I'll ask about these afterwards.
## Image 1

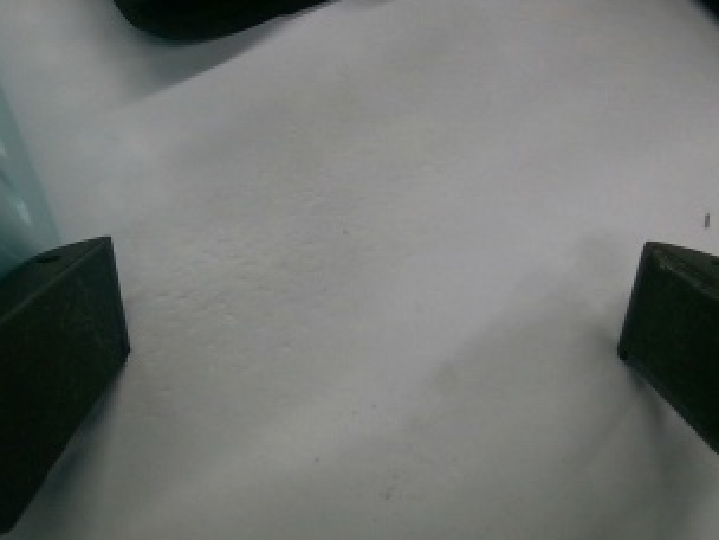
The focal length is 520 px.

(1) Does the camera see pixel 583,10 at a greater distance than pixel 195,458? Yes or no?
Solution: Yes
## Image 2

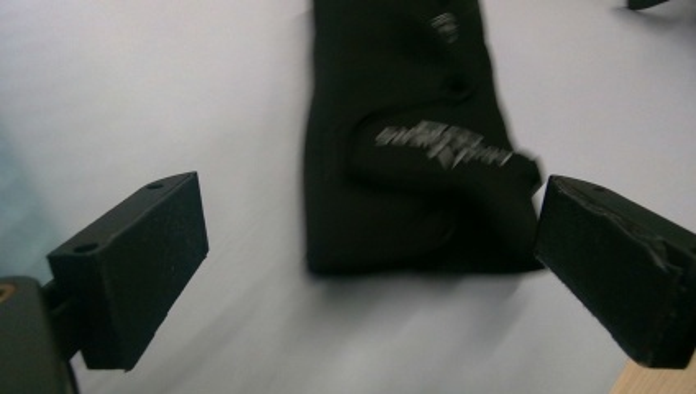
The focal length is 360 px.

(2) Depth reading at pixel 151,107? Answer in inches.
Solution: 6.7
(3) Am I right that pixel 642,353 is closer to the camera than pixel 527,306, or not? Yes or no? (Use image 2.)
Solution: Yes
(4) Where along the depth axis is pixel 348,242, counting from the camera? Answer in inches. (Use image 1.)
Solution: 4.2
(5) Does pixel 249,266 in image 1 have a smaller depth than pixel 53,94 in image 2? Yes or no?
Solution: Yes
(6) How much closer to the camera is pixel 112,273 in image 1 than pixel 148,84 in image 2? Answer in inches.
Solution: 3.8
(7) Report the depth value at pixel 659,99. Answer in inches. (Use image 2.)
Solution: 8.2
